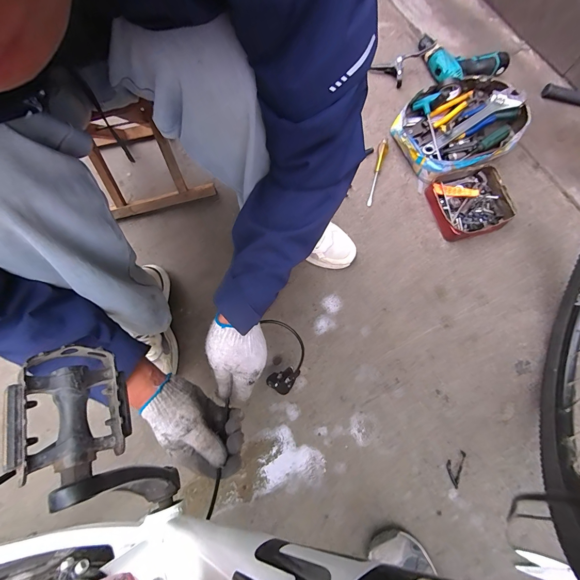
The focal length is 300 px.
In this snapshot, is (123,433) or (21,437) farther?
(123,433)

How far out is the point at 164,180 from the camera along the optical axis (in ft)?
2.633

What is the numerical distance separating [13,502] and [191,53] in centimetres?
86.3

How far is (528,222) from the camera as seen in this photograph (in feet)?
2.437

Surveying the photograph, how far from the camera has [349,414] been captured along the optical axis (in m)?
0.631

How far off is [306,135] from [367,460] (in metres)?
0.607

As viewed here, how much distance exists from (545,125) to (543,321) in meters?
0.578

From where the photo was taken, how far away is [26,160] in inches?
9.34

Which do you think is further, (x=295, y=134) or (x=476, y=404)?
(x=476, y=404)

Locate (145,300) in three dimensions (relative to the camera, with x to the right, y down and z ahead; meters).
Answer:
(-0.222, 0.016, 0.457)

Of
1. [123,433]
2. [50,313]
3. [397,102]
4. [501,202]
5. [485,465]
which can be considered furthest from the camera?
[397,102]

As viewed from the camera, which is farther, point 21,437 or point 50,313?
point 50,313

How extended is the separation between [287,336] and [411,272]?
1.079 feet

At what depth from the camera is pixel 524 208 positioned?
29.70 inches

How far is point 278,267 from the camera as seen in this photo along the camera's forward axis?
1.246 feet

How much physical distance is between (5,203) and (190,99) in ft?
0.560

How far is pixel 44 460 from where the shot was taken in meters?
0.201

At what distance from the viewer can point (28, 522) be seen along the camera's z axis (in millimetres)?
584

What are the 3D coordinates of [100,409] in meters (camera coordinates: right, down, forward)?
(-0.404, 0.255, 0.633)

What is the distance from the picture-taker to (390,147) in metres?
0.803

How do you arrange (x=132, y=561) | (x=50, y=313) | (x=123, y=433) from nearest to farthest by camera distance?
(x=123, y=433), (x=132, y=561), (x=50, y=313)

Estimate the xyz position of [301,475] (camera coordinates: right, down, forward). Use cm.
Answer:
(2.3, 37.8, 60.5)

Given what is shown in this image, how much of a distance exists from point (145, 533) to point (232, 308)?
0.263 meters
